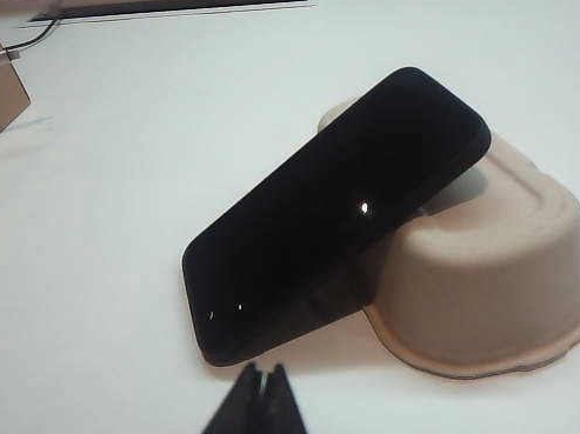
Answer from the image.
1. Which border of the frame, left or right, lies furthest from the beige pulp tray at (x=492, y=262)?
left
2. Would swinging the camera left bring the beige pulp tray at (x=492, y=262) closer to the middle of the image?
no
